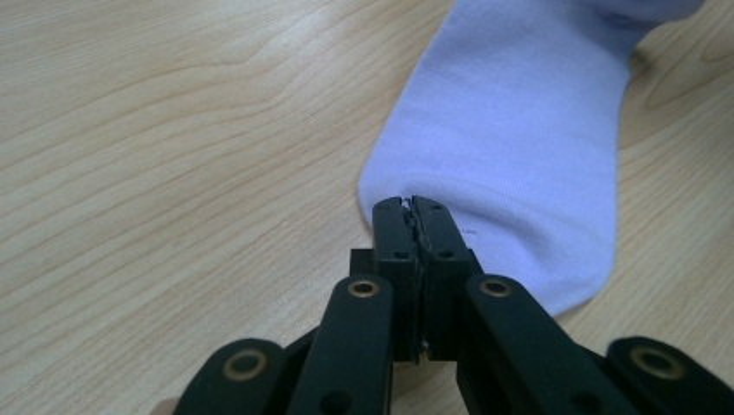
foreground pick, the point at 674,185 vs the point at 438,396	The point at 438,396
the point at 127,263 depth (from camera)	4 in
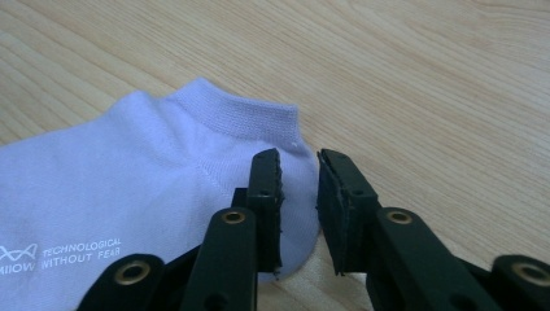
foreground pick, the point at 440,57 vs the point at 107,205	The point at 107,205
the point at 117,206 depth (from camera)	4 in
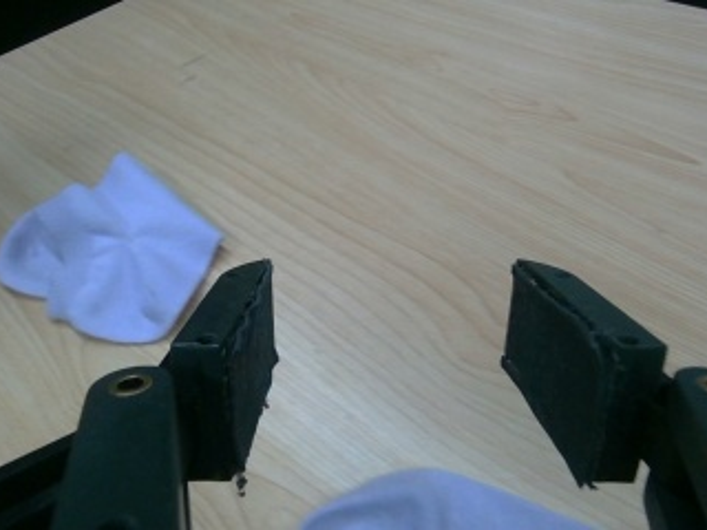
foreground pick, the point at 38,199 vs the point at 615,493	The point at 615,493
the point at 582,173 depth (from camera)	11 in
